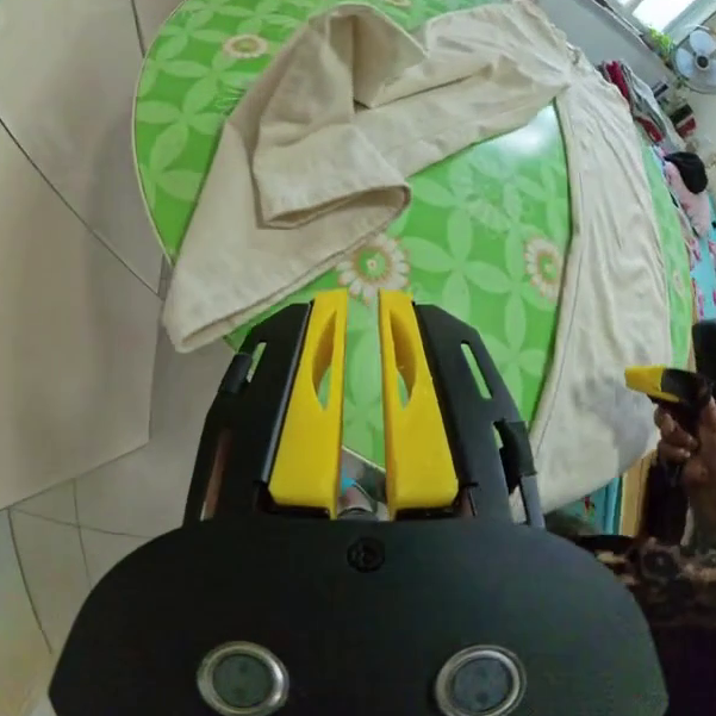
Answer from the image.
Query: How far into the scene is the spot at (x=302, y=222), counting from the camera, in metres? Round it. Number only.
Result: 0.28
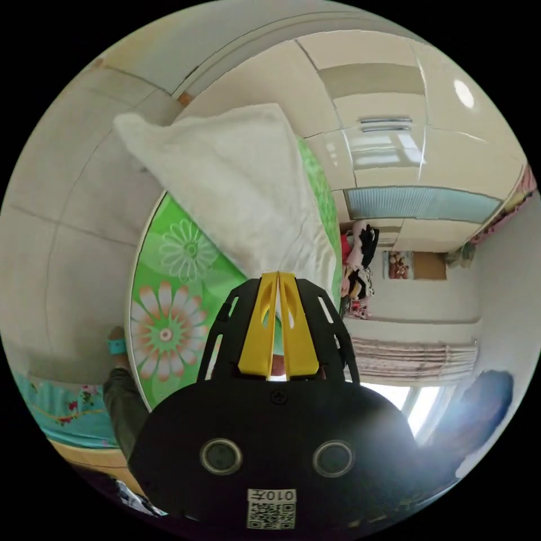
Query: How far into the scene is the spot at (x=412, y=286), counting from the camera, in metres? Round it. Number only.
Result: 1.90
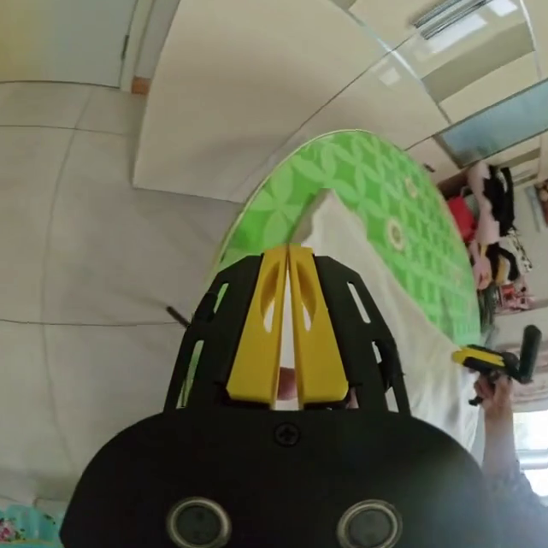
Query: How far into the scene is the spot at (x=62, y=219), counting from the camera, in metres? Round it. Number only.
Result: 0.73
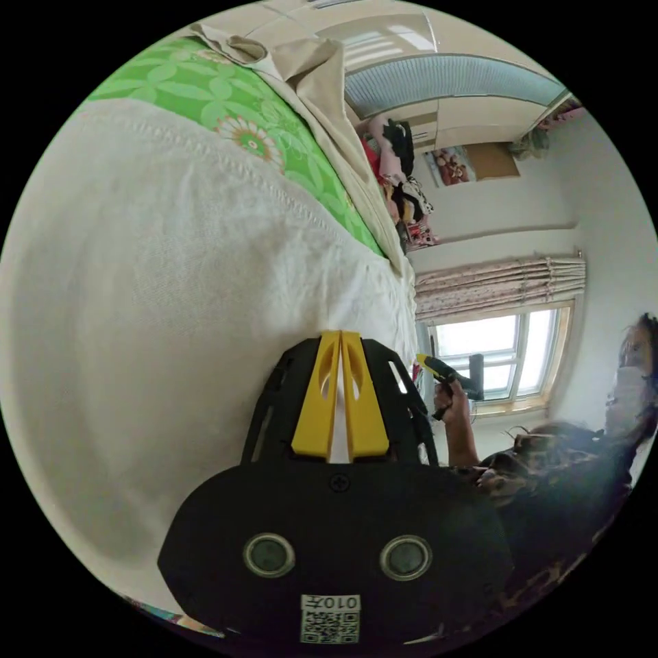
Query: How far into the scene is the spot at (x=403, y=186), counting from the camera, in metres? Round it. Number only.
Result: 1.40
